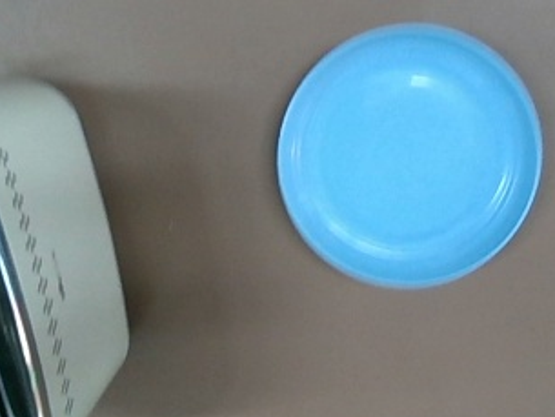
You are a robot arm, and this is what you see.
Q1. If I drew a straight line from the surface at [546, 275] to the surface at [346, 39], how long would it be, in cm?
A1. Best guess: 25.0 cm.

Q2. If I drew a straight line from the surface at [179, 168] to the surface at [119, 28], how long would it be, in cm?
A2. Best guess: 11.6 cm.

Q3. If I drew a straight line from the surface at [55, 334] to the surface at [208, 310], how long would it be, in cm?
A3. Best guess: 16.6 cm.

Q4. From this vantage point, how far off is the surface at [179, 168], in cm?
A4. Depth: 56.3 cm.

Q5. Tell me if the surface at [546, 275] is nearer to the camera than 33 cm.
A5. no

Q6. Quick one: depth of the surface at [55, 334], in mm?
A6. About 444 mm.

